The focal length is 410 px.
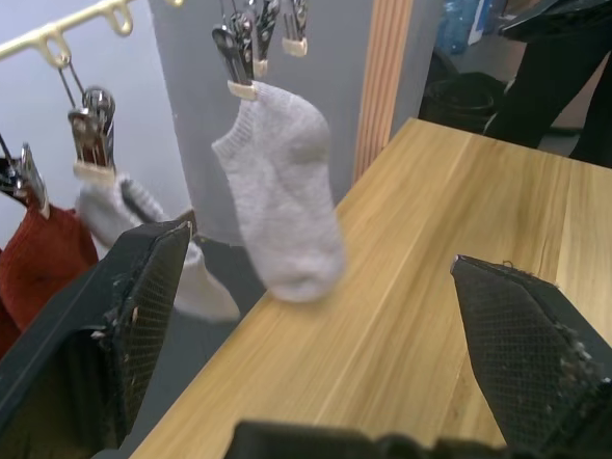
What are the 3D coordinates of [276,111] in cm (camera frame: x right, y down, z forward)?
(-1.9, -7.7, 26.6)

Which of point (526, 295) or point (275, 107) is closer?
point (526, 295)

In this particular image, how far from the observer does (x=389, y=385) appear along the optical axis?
0.33m

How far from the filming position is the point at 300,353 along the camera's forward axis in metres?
0.37

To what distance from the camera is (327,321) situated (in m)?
0.39

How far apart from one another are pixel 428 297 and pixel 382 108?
0.29m

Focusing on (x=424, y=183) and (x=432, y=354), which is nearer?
(x=432, y=354)

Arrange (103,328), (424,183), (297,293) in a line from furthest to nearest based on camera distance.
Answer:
(424,183) → (297,293) → (103,328)

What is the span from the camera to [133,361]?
6.7 cm

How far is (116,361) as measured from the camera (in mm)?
62

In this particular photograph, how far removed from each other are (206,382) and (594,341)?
0.33 meters

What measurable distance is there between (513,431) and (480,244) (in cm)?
38.8

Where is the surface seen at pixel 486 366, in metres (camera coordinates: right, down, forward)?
(0.040, 0.030, 0.090)

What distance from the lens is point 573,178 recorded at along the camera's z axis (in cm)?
48.7

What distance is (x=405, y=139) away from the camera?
60.4cm

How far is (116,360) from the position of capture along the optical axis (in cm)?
6.2

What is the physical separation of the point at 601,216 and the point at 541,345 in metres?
0.46

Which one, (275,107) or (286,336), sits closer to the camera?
(275,107)

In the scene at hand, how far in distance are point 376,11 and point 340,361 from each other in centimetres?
40.1

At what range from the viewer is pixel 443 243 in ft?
1.46

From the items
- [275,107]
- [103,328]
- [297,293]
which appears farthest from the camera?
[297,293]

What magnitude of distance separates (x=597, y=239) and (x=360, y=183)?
0.873 feet

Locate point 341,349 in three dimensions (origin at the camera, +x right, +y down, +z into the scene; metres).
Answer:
(0.032, 0.107, 0.364)
